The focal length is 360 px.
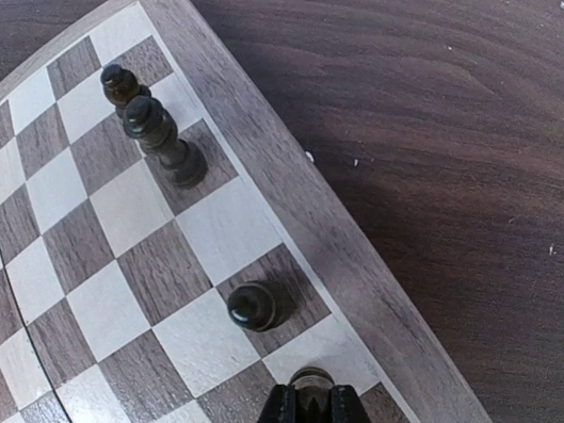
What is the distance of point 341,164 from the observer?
16.0 cm

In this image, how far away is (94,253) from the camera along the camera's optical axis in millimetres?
134

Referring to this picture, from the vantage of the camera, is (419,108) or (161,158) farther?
(419,108)

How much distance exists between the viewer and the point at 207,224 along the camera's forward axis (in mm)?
133

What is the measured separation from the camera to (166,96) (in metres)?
0.148

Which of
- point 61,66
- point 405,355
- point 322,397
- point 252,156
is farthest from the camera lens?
point 61,66

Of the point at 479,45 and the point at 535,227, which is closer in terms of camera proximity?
the point at 535,227

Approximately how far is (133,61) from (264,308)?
0.137 meters

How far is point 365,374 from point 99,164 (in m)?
0.135

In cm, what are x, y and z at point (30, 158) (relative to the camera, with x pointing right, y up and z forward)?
(-12.4, 2.6, 14.8)

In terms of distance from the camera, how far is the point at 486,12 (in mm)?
178

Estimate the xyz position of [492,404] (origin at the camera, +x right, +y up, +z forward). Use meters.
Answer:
(0.093, -0.088, 0.127)

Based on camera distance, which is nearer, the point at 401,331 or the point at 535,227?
the point at 401,331

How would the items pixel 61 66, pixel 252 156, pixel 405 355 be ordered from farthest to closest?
pixel 61 66 > pixel 252 156 > pixel 405 355

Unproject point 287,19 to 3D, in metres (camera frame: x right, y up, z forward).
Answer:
(0.002, 0.107, 0.183)

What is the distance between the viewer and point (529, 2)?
0.588ft

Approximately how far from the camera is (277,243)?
0.129 m

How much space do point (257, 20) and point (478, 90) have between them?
0.127 m

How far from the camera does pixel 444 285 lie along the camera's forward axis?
0.470ft

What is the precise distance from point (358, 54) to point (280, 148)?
3.11 inches

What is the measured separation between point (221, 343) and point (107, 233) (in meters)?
0.063

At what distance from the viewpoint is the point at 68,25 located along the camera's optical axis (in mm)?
202
